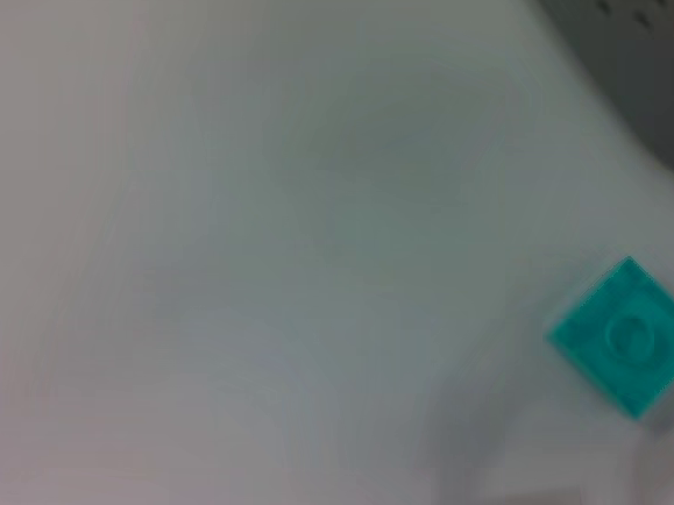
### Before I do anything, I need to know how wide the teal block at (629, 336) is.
0.033 metres

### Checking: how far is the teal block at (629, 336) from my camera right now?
0.198 metres

